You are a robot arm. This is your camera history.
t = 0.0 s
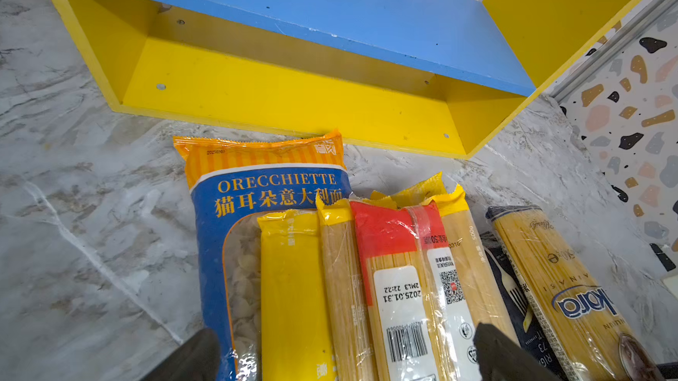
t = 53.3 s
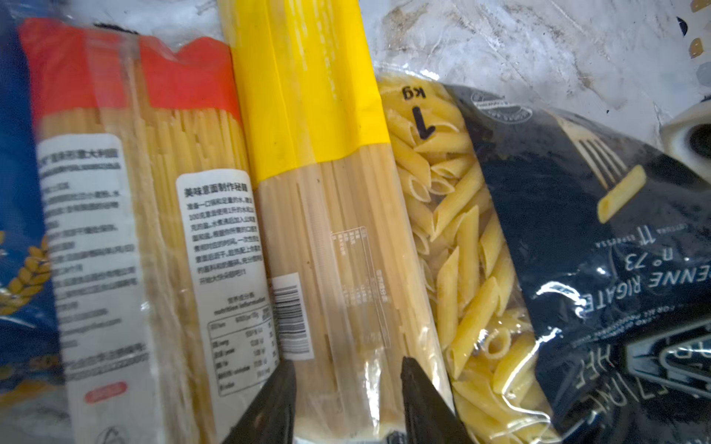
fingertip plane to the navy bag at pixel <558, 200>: 65 millimeters
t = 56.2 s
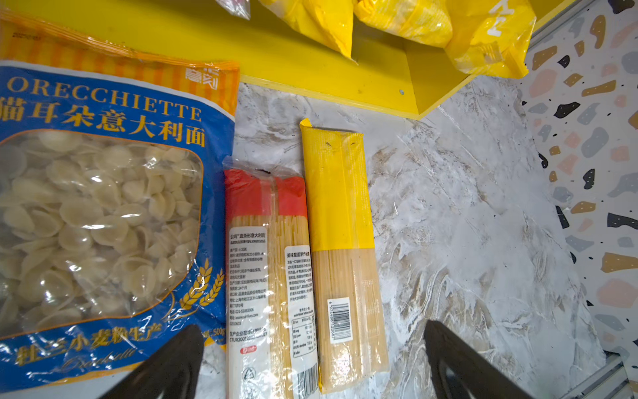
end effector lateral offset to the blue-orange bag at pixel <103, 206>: left by 152 millimeters
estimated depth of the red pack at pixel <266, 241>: 208 millimeters
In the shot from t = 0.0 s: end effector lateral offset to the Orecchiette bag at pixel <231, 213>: left by 99 millimeters
